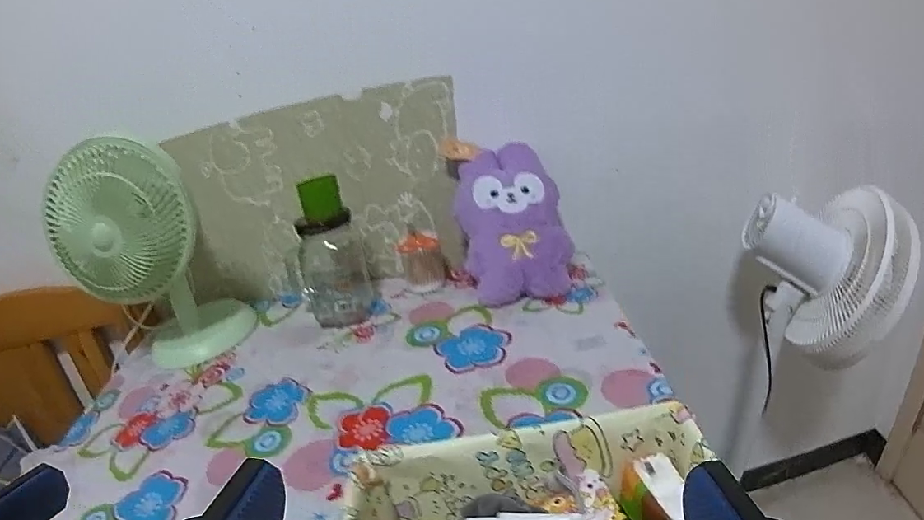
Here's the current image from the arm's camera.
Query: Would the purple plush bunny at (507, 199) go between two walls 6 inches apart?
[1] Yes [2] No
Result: [1]
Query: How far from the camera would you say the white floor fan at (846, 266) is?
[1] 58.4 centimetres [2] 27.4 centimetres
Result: [1]
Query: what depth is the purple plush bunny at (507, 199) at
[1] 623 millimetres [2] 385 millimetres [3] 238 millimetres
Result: [1]
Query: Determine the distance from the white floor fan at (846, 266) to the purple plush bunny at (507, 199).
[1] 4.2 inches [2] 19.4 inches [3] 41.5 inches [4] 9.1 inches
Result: [2]
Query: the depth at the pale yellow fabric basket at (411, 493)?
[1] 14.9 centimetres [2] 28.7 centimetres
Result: [2]
